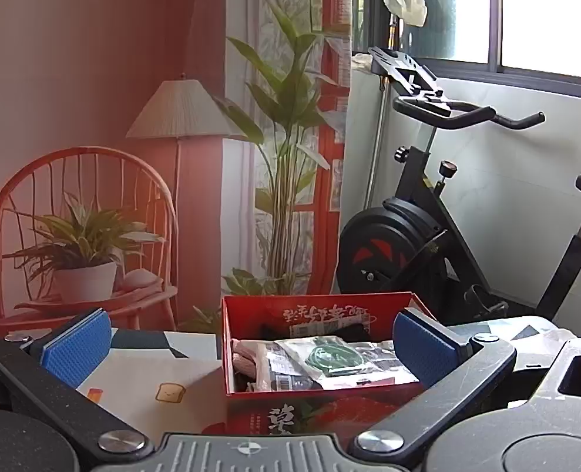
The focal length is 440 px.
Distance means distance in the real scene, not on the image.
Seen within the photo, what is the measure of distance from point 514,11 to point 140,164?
1.431 m

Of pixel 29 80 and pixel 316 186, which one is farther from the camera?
pixel 316 186

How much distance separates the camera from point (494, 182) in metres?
1.405

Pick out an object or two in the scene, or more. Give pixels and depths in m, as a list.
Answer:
- red cardboard box (259, 317): 0.670 m
- patterned tablecloth (153, 375): 0.650 m
- black exercise bike (450, 234): 1.279 m

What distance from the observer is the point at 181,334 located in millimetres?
776

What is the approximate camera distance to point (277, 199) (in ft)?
3.638

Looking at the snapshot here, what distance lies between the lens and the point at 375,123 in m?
1.706

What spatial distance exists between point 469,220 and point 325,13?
90.5 centimetres

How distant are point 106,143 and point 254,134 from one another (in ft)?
1.159

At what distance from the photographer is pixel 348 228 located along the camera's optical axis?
1.586 meters

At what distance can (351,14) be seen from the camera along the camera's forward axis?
1074mm

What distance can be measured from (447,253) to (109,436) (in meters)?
1.338

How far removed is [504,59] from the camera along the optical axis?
1.425 meters

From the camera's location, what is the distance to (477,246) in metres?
1.499

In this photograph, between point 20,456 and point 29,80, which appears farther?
point 29,80

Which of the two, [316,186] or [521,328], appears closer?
[521,328]

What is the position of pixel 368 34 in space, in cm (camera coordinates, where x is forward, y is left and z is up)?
(177.3, -35.7, 87.8)

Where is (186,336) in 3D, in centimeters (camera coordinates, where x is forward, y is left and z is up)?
(77.1, 18.6, -18.5)
